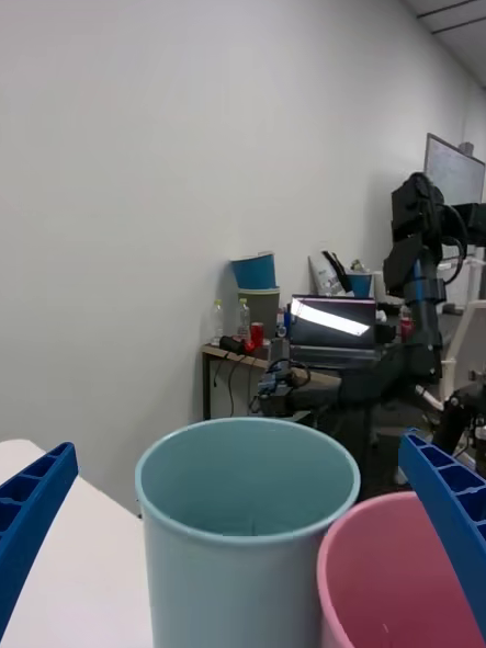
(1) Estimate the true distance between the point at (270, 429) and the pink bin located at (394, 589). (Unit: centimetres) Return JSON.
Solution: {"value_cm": 15.6}
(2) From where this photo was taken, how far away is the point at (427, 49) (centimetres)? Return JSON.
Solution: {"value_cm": 338.3}
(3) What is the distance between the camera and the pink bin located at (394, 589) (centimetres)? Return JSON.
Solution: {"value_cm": 28.6}
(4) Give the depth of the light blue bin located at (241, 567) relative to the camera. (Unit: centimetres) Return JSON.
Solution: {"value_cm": 24.7}
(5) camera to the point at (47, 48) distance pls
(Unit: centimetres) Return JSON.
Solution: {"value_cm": 124.1}
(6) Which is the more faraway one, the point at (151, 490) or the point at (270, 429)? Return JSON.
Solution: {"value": "point at (270, 429)"}
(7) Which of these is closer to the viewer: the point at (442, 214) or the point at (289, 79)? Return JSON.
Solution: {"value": "point at (442, 214)"}
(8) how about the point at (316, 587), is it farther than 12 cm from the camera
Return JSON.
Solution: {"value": true}
